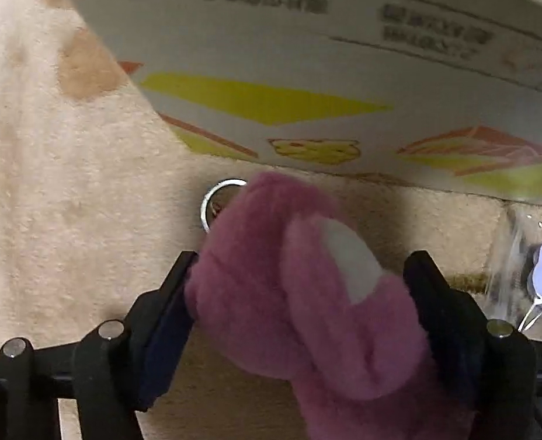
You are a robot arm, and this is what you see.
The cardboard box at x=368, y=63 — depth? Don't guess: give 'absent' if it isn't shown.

around 2.0 inches

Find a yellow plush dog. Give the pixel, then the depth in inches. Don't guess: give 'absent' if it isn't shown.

absent

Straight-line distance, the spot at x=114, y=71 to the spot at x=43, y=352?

around 4.6 inches

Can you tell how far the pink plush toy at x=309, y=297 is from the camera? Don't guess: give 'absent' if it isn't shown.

around 2.8 inches

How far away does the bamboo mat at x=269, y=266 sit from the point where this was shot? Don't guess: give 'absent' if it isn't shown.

absent

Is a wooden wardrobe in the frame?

no

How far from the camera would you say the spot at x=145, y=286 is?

around 5.1 inches

